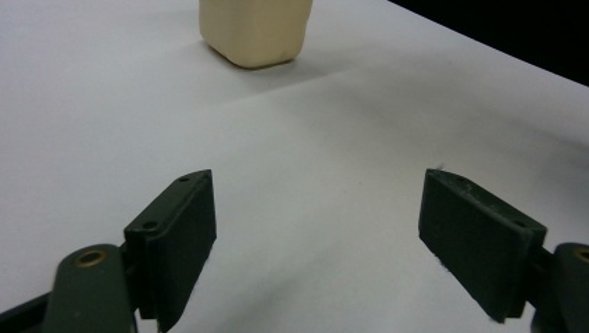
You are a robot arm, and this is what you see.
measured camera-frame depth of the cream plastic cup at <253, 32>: 0.25 meters.
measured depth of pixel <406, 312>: 0.14 meters.
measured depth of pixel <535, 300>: 0.07 meters.
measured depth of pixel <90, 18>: 0.30 meters.
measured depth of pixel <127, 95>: 0.22 meters.
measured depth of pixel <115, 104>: 0.21 meters.
